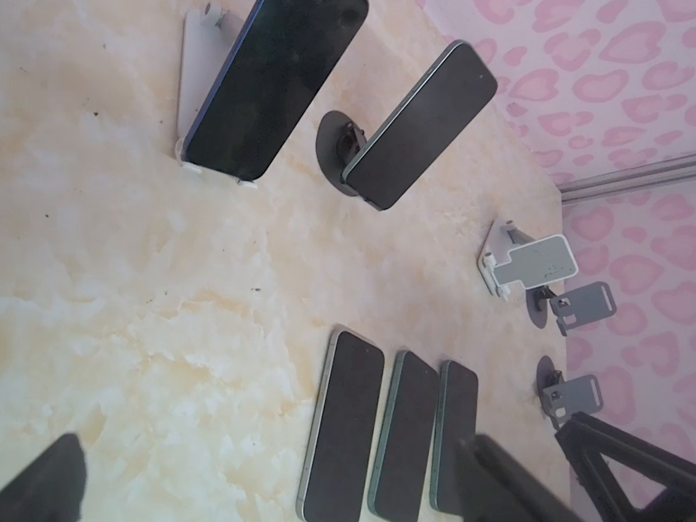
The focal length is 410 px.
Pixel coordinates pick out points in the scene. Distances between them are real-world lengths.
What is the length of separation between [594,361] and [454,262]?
45.1 cm

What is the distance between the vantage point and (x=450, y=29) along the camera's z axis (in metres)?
0.676

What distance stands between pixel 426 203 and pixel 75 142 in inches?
16.34

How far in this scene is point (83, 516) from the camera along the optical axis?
0.224 meters

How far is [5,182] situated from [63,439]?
19.7cm

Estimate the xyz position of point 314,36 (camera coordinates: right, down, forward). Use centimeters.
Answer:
(-2.2, -13.5, 25.5)

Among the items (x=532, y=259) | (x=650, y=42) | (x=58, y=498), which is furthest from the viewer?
(x=650, y=42)

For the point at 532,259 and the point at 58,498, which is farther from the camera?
the point at 532,259

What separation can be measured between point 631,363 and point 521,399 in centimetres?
28.6

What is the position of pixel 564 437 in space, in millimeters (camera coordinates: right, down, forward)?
(124, 96, 285)

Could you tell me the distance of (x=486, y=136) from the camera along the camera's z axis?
0.719 metres

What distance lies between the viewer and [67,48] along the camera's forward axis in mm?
233

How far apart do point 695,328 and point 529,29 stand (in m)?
0.531

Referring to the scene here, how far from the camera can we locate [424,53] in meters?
0.598

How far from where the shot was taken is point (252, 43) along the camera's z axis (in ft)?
0.781

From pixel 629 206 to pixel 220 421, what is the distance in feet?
2.998

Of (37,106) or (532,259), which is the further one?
(532,259)

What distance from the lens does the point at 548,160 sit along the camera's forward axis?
0.918 meters

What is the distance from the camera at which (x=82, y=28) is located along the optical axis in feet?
0.790

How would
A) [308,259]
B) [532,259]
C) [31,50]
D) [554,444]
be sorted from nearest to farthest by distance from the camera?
1. [31,50]
2. [308,259]
3. [532,259]
4. [554,444]

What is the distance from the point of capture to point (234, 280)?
31.7 centimetres

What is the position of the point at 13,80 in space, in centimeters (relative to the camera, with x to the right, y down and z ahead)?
(-20.0, -10.1, 20.8)

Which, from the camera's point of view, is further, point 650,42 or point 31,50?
point 650,42
